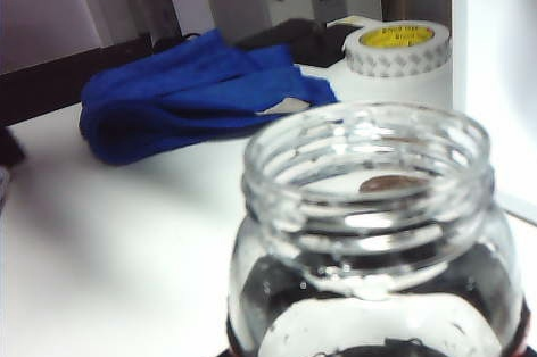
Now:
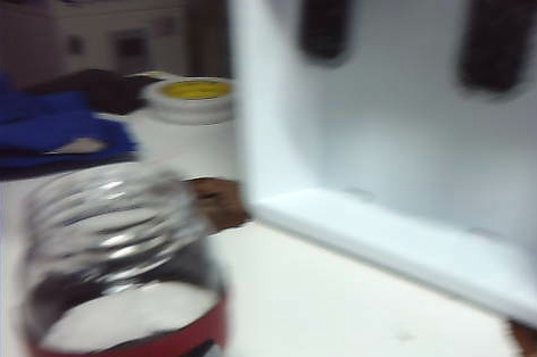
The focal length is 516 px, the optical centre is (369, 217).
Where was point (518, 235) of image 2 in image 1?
out of view
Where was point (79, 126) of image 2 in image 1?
[285, 83]
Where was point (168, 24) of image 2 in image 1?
out of view
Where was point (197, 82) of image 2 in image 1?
[396, 27]
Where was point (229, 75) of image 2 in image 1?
[419, 13]
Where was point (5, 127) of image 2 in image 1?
[219, 87]
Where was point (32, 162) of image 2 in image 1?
[243, 122]
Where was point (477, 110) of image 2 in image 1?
out of view
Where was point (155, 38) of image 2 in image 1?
out of view
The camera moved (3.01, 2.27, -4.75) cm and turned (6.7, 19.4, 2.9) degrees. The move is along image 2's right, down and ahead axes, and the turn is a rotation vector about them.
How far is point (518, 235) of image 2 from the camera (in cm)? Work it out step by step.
Match in image 1: out of view, so can't triangulate
Depth: about 31.1 cm
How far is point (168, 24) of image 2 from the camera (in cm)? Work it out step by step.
Match in image 1: out of view, so can't triangulate
Depth: about 167.8 cm
